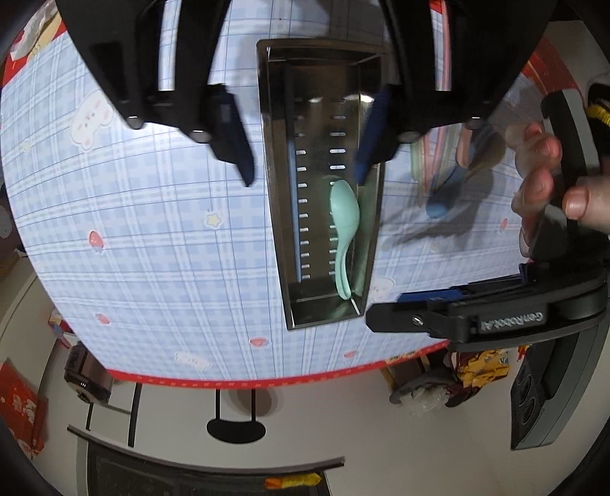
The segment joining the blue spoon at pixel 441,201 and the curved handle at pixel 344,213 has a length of 5 inches.
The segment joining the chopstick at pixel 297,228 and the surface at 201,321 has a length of 8 inches.
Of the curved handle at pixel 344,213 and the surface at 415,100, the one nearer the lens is the surface at 415,100.
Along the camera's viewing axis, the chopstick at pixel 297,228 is 9 inches out.
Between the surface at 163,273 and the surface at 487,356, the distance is 41 inches.
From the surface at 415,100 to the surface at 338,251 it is 8 inches.
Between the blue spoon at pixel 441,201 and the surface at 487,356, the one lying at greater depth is the surface at 487,356.
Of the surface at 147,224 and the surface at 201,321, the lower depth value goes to the surface at 147,224.
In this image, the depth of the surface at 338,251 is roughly 10 inches.
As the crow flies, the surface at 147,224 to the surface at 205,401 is 46 inches.
